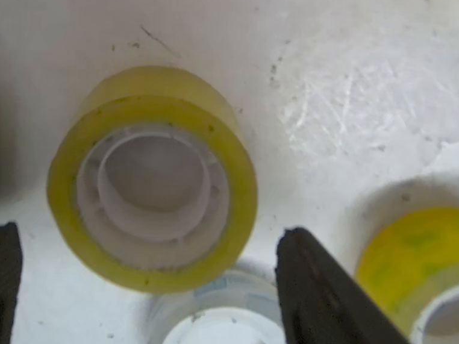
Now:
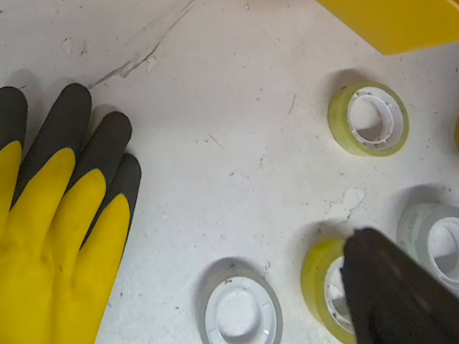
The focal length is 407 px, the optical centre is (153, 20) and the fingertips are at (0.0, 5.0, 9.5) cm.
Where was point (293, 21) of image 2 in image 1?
out of view
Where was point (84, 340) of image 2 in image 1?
out of view
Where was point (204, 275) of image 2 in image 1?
[153, 293]
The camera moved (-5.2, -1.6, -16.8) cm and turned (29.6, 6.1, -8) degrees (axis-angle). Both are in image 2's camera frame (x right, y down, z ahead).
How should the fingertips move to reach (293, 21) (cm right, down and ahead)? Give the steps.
Match in image 1: out of view, so can't triangulate
Depth by eye ≈ 28.0 cm
Right of the camera = (x − centre x) × depth ÷ focal length = (293 − 153) × 28.0 ÷ 407 = 9.6 cm
Down from the camera = (y − centre y) × depth ÷ focal length = (21 − 20) × 28.0 ÷ 407 = 0.1 cm
Offset = (right, down, depth) − fingertips = (9.6, 0.1, 28.0) − (0.0, 5.0, 9.5) = (9.6, -4.9, 18.5) cm
Would the fingertips close on that exact spot? no
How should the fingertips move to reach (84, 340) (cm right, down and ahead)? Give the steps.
Match in image 1: out of view, so can't triangulate
Depth by eye ≈ 20.9 cm
Right of the camera ≈ -3.5 cm
Down from the camera ≈ 15.4 cm
Offset = (right, down, depth) − fingertips = (-3.5, 15.4, 20.9) − (0.0, 5.0, 9.5) = (-3.5, 10.4, 11.4) cm
Would the fingertips close on that exact spot? no
